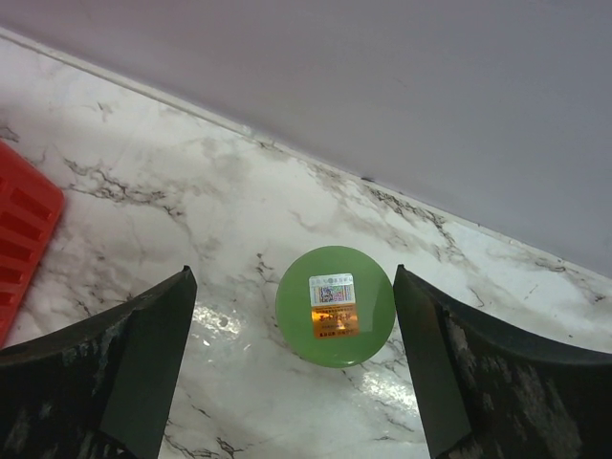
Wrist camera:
1. how far past pixel (x=431, y=430) is pixel (x=328, y=229), depth-wise
About 16.2 centimeters
2. What distance is pixel (x=194, y=51) from the camera at?
About 22.8 centimeters
3. How far from the camera would you say pixel (x=484, y=141) is?
About 18.9 centimeters
4. What's the depth of pixel (x=472, y=268) in this frame?
About 26.5 centimeters
5. How far does the camera sit from pixel (x=44, y=107)?
About 28.8 centimeters
6. Please estimate how far pixel (x=484, y=141) lies from pixel (x=431, y=430).
About 14.2 centimeters
7. How much distance separates the camera from pixel (x=252, y=215)?
About 27.1 centimeters
